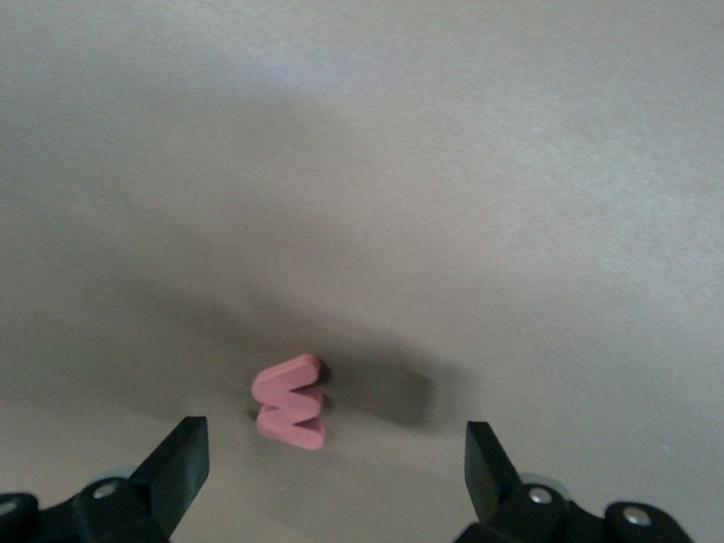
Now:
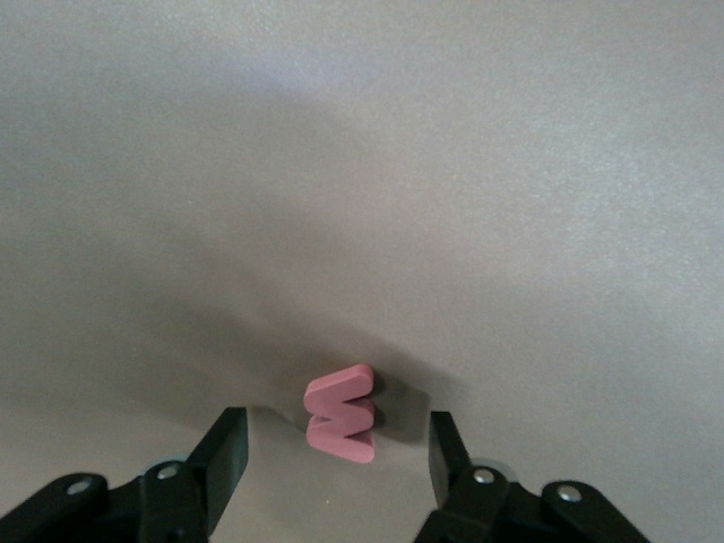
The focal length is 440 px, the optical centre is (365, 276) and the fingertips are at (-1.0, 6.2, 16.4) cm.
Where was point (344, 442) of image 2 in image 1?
[292, 430]
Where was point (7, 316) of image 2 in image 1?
out of view
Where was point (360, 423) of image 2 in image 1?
[307, 411]
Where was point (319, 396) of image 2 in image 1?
[267, 386]
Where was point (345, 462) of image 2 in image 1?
[293, 448]
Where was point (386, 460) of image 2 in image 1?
[336, 447]
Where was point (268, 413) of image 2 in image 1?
[219, 403]
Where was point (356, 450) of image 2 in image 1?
[305, 437]
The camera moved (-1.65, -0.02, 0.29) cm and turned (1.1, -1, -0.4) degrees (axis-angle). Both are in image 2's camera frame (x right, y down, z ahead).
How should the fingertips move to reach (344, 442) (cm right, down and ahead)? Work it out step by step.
Match in image 1: (292, 430)
Lens distortion: small
With the camera's turn undone = (292, 430) rotated by (-1.1, 1, 0.4) degrees = (298, 439)
Disparity in x = 298 - 344 = -46 px
Pixels from centre = 298 - 365 = -67 px
Depth = (focal length * move right - pixels from centre * move ahead) / disparity = (440 * (-1.65) - (-67) * 0.29) / (-46) = (-726 - (-19.43)) / (-46) = -706.57 / (-46) = 15.4 cm
Right of the camera = (x - centre x) * depth / focal length = (344 - 365) * 15.4 / 440 = -0.7 cm
Down from the camera = (y - centre y) * depth / focal length = (442 - 276) * 15.4 / 440 = 5.8 cm
Offset = (right, down, depth) - fingertips = (-0.7, 5.8, 15.4) - (-1.0, 6.2, 16.4) = (0.3, -0.4, -1.0) cm
Between the fingers? yes
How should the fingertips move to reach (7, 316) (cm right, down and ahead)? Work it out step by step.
Match in image 1: out of view, so can't triangulate
Estimated depth: about 15.2 cm
Right of the camera = (x - centre x) * depth / focal length = (7 - 365) * 15.2 / 440 = -12.4 cm
Down from the camera = (y - centre y) * depth / focal length = (316 - 276) * 15.2 / 440 = 1.4 cm
Offset = (right, down, depth) - fingertips = (-12.4, 1.4, 15.2) - (-1.0, 6.2, 16.4) = (-11.4, -4.8, -1.2) cm
Between the fingers? no
